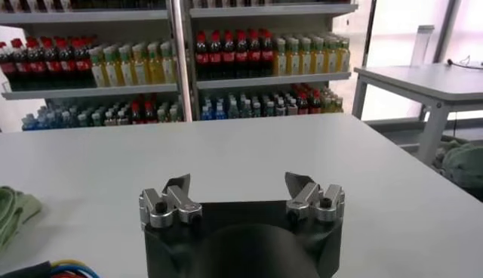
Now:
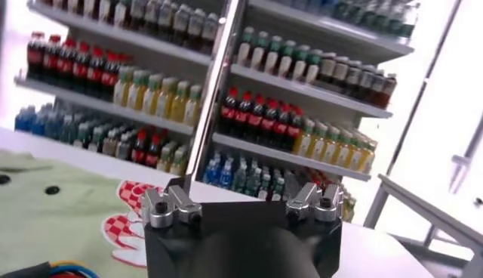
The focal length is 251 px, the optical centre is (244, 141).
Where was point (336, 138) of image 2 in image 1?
[309, 48]
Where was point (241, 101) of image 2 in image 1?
[211, 43]
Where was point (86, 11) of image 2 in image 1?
[31, 6]
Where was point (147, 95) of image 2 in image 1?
[124, 68]
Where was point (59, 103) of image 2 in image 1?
[51, 103]
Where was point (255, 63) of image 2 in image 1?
[211, 1]
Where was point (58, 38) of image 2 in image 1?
[19, 41]
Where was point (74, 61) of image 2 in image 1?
[44, 59]
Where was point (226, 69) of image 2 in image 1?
[187, 15]
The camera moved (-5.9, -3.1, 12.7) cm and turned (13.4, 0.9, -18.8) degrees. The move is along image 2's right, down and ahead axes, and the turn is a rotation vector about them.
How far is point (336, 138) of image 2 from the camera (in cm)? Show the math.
Match in image 1: (309, 48)
Lens distortion: small
Without the rotation = (309, 48) rotated by (-13.4, -0.9, 18.8) degrees = (318, 133)
Shift in x = 318 - 336 = -18 px
Pixels from centre = 318 - 244 = 74 px
Depth = (focal length · move right - pixels from centre · move ahead) / shift = (251 · (-5.9) - 74 · 12.7) / (-18) = (-1480.9 - 939.8) / (-18) = -2420.7 / (-18) = 134.5 cm
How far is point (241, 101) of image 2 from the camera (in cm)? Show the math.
Match in image 1: (211, 43)
Lens distortion: small
Without the rotation = (211, 43) rotated by (-13.4, -0.9, 18.8) degrees = (231, 99)
Shift in x = 231 - 241 = -10 px
Pixels from centre = 231 - 244 = -13 px
Depth = (focal length · move right - pixels from centre · move ahead) / shift = (251 · (-5.9) - (-13) · 12.7) / (-10) = (-1480.9 - (-165.1)) / (-10) = -1315.8 / (-10) = 131.6 cm
